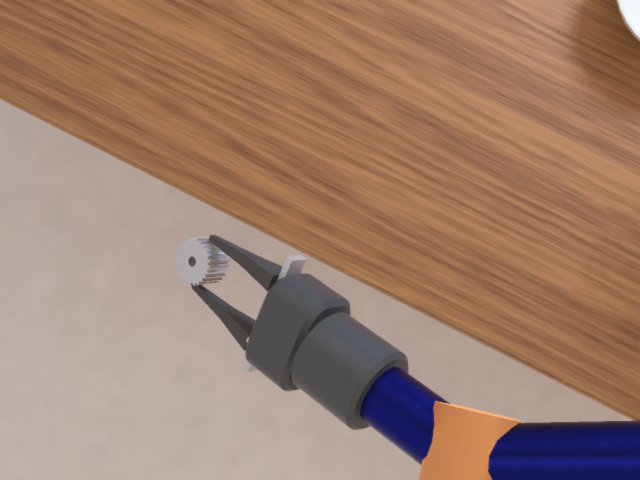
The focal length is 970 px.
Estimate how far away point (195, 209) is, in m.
1.598
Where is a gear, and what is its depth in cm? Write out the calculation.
Pixel: (201, 262)
Endpoints: (177, 261), (228, 261)
Span in pixels = 228 − 177 = 51 px
Actual span ≈ 3.8 cm
Distance from the camera = focal length × actual span ÷ span in pixels = 970 × 3.8 ÷ 51 = 72.3 cm
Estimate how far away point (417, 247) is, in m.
0.944
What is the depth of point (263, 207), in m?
0.947
